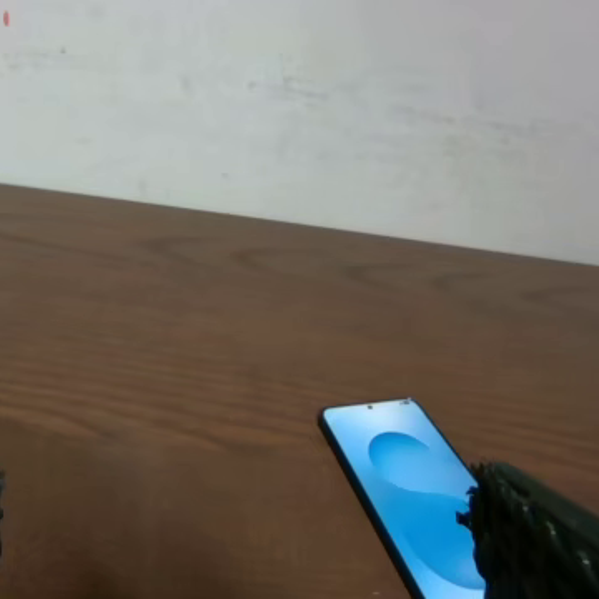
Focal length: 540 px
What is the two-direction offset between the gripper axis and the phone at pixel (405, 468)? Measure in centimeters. right by 10.1; down by 15.6
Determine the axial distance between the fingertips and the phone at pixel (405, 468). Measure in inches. 6.7
